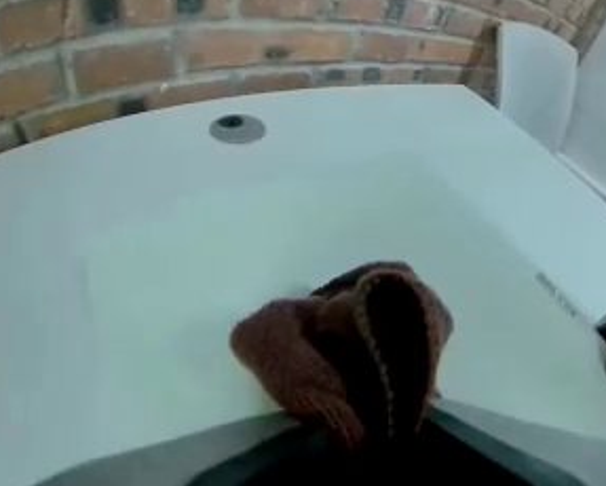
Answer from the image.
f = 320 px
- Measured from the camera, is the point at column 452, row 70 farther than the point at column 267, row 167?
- yes
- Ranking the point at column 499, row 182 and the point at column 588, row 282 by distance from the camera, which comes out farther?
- the point at column 499, row 182
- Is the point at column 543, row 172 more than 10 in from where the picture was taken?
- yes
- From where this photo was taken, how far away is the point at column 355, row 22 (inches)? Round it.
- 15 in
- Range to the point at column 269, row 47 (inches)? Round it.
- 15 in
